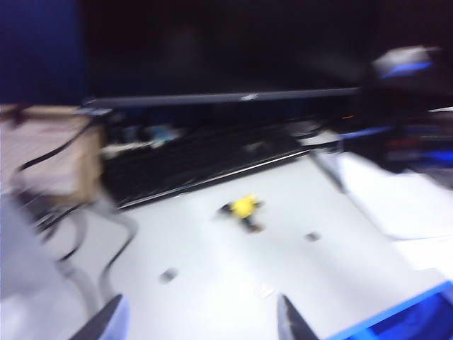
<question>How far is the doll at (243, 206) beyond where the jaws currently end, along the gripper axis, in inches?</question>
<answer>15.0 inches</answer>
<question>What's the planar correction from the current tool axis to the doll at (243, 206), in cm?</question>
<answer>2.5 centimeters to the right and 23.7 centimeters down</answer>
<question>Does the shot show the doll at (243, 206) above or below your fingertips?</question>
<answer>above</answer>
